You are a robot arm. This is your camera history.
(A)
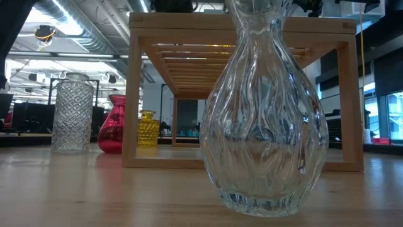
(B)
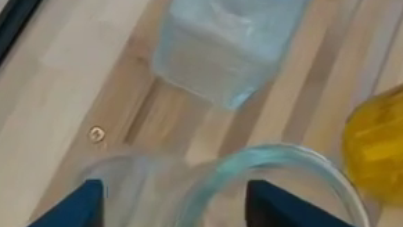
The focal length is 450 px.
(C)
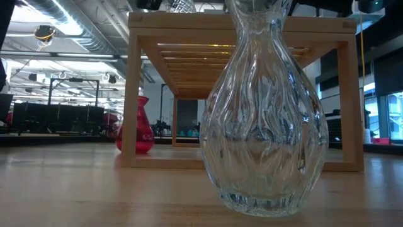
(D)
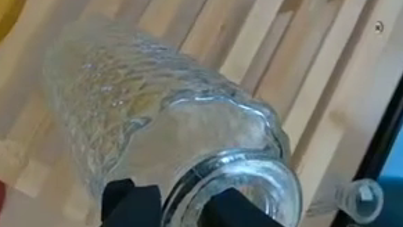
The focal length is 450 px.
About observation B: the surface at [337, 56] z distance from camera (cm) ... 27.1
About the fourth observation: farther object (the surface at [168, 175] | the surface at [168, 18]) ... surface at [168, 18]
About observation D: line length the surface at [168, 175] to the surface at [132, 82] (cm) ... 4.8
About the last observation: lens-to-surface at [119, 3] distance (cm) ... 22.7
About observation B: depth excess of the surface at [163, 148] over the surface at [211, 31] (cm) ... 5.2
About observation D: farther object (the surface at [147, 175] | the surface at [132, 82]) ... surface at [132, 82]
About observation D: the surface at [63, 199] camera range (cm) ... 21.4
